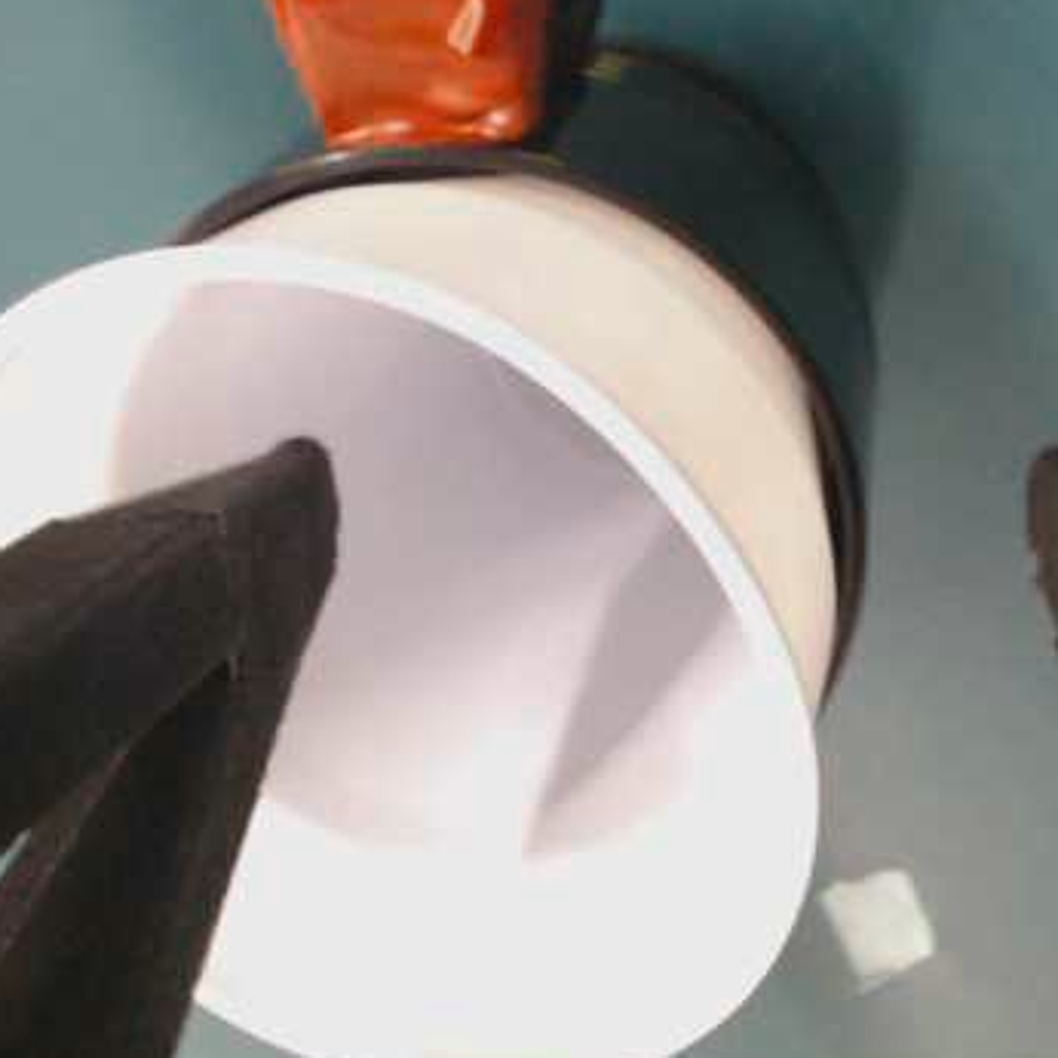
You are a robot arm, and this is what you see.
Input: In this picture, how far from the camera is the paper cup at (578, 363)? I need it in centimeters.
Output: 13 cm
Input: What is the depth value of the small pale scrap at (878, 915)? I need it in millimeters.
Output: 261 mm
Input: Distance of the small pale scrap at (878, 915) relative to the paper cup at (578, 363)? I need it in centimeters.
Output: 15 cm
